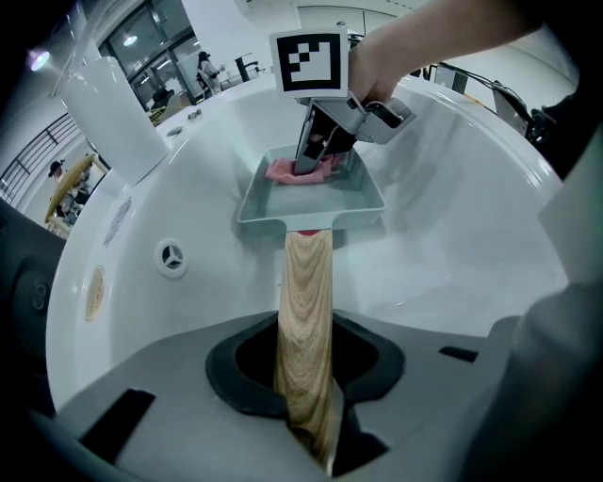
Find out if the pan at x=363, y=200 is farther than 100 mm from the camera
Return a boolean. True
Is point x=212, y=266 farther from the camera than point x=242, y=169, or is it the other way around? It's point x=242, y=169.
How much distance lies between point x=186, y=214 and point x=192, y=304, point to point? Roughly 73 mm.
please estimate depth for point x=214, y=311 Close to 99 mm.
Estimate how far from the lens point x=239, y=298 is. It's 132 mm away.
